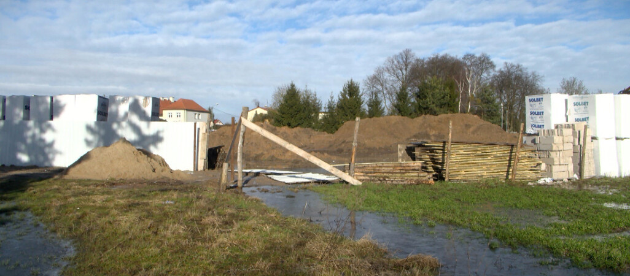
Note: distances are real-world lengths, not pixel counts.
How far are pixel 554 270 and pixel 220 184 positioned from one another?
919 cm

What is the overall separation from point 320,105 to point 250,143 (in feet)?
69.6

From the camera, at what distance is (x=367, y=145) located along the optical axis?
34188 mm

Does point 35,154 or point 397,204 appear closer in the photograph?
point 397,204

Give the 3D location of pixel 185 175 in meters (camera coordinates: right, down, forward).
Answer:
(-4.96, 1.42, 17.25)

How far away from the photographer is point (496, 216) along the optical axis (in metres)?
9.52

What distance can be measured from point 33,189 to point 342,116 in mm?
34038

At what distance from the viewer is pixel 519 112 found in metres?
62.3

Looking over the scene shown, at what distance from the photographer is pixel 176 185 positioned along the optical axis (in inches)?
561

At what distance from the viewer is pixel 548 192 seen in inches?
517

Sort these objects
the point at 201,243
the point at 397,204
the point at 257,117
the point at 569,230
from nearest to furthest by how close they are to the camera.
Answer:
the point at 201,243 < the point at 569,230 < the point at 397,204 < the point at 257,117

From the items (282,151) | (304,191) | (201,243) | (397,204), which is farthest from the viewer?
(282,151)

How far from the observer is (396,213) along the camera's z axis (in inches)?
396

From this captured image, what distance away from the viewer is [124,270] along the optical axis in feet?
17.5

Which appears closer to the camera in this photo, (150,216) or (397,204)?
(150,216)

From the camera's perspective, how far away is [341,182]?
1602cm

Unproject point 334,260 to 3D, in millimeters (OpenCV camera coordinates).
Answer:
(256, 1572, 5801)

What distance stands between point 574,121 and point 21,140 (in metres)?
25.7

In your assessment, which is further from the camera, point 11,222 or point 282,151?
point 282,151

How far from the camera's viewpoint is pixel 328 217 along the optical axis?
952cm

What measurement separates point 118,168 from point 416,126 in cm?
2840

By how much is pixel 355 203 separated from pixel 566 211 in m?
4.71

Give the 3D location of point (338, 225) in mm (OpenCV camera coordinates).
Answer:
(364, 1382, 7141)
